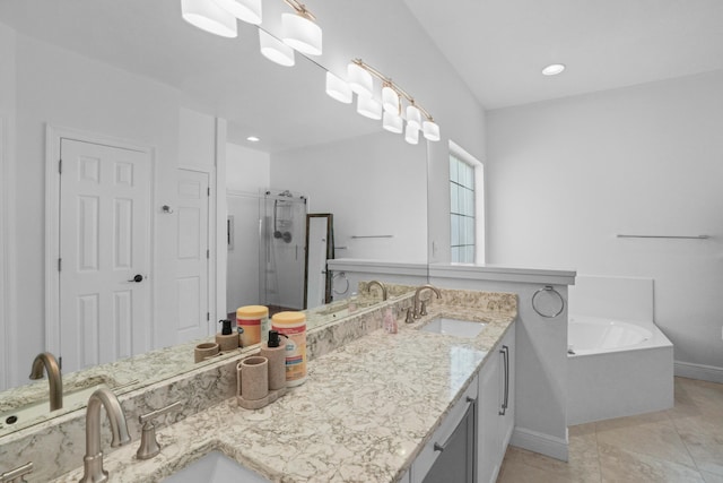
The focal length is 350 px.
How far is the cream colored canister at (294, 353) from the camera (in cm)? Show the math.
Edges: (288, 311), (291, 386)
Real size ≈ 23.8 cm
Apparent size = √((291 − 288)² + (386 − 311)²) = 75 px
Depth = focal length × real size / apparent size = 350 × 23.8 / 75 = 111.1 cm
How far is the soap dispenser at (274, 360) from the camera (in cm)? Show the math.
Edges: (272, 329), (273, 391)
Real size ≈ 17.8 cm
Apparent size = √((273 − 272)² + (391 − 329)²) = 62 px
Depth = focal length × real size / apparent size = 350 × 17.8 / 62 = 100.5 cm
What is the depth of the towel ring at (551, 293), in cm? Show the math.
Edges: (530, 301), (565, 301)
Real size ≈ 20.0 cm
Apparent size = 565 − 530 = 35 px
Depth = focal length × real size / apparent size = 350 × 20.0 / 35 = 200.0 cm
